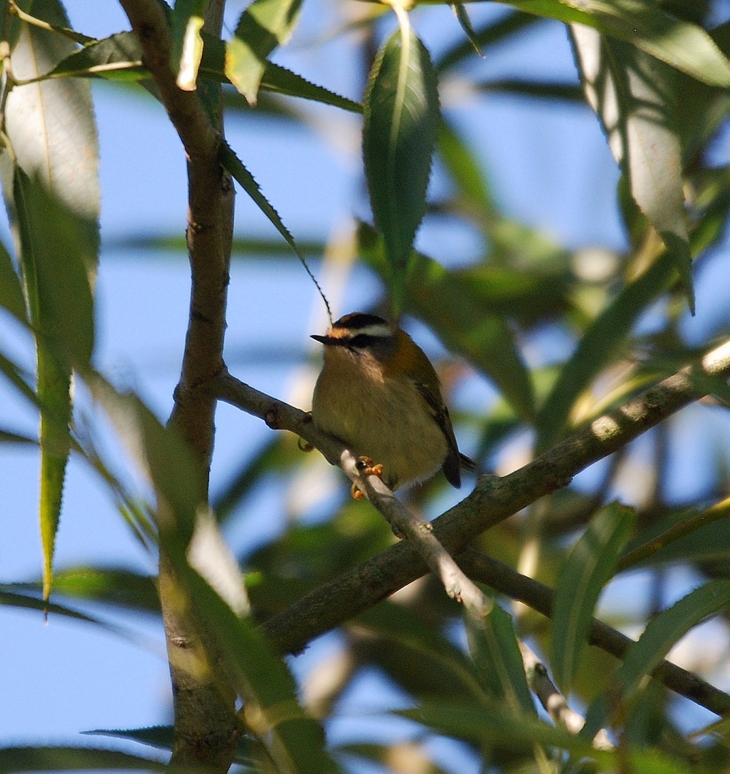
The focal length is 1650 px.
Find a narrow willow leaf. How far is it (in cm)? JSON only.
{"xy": [58, 331], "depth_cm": 42.0}
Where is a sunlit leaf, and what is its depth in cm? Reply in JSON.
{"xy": [400, 146], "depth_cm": 50.5}
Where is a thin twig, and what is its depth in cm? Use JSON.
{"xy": [418, 539], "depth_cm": 46.7}
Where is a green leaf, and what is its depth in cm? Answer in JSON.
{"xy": [211, 66], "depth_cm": 52.2}
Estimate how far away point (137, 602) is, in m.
0.677
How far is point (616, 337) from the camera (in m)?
0.765
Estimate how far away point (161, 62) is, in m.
0.461
